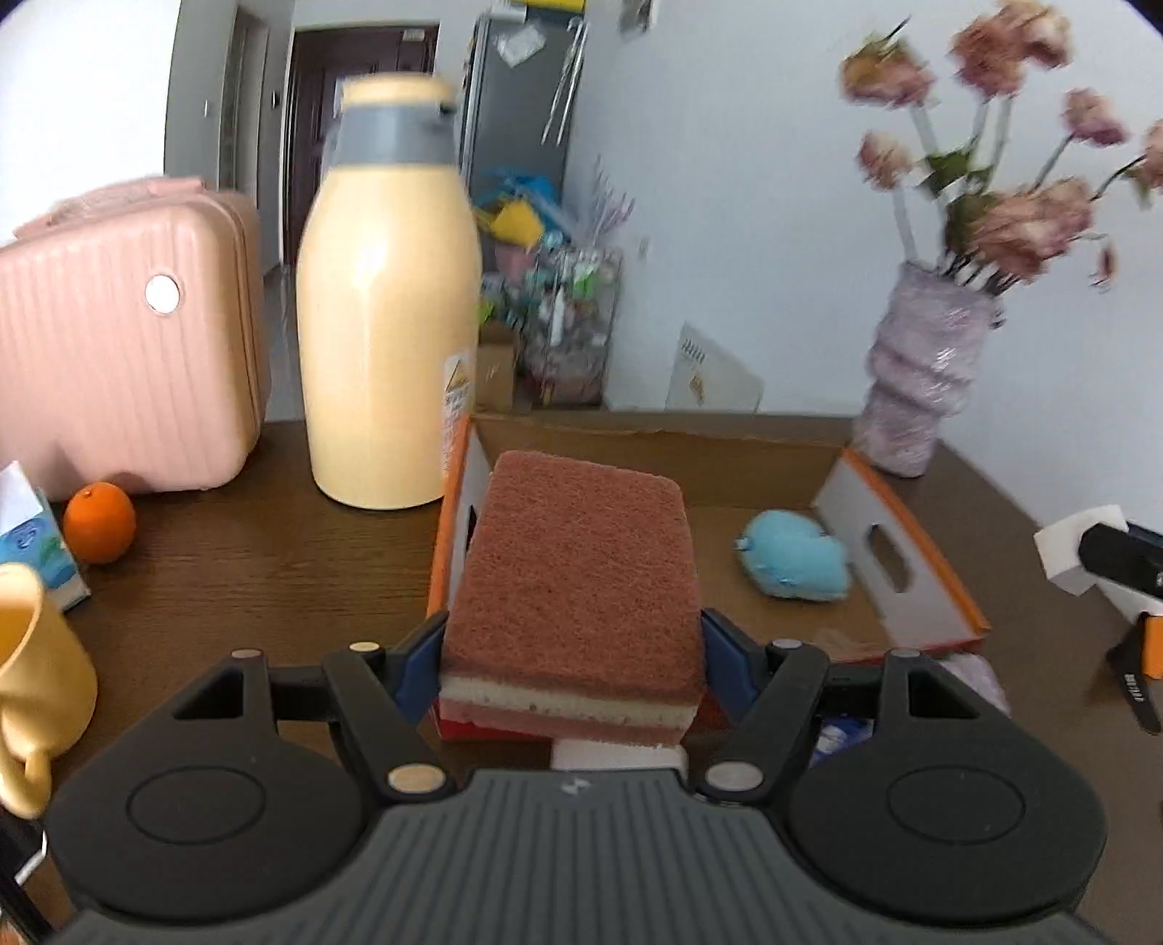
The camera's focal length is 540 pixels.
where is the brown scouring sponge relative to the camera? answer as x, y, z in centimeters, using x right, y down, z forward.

(-0.1, 2.5, 13.9)

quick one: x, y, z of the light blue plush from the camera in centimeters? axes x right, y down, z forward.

(15.2, 5.0, 36.5)

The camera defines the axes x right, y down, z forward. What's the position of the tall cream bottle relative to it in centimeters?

(-12.3, -11.2, 32.5)

